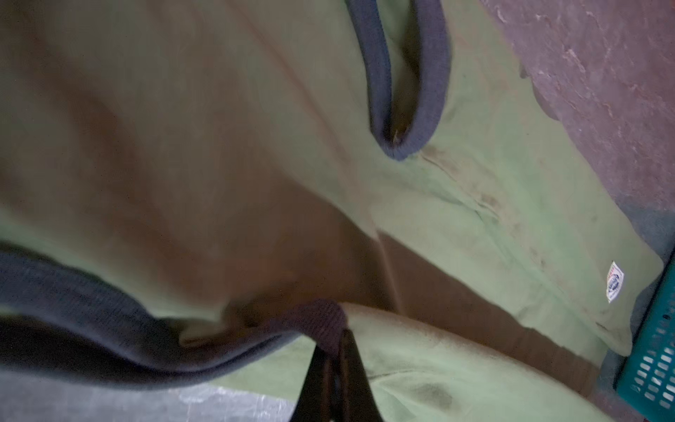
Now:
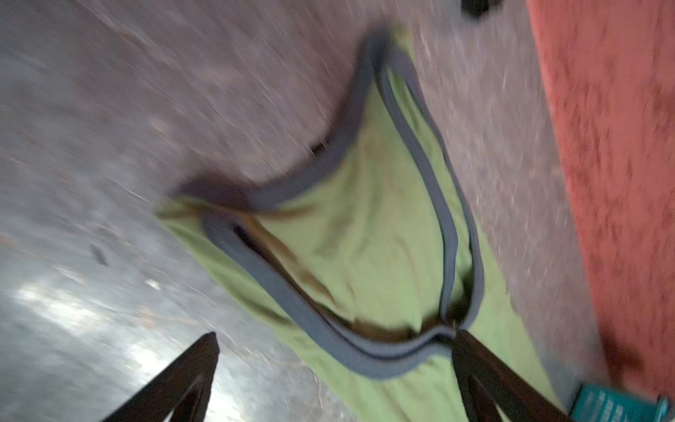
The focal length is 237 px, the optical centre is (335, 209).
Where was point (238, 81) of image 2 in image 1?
out of view
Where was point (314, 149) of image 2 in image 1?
out of view
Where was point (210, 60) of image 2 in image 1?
out of view
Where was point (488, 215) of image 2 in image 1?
out of view
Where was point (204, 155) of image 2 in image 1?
out of view
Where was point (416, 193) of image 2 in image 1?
out of view
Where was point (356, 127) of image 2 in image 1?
out of view
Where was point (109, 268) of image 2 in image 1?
out of view
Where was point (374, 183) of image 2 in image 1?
out of view
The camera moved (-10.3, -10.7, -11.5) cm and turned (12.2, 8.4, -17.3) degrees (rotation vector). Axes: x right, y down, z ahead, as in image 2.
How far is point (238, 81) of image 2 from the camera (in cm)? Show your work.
Same point in image 1: out of view, so can't triangulate
Depth ~ 15.5 cm
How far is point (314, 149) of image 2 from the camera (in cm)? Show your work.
Same point in image 1: out of view, so can't triangulate
Depth ~ 18.4 cm
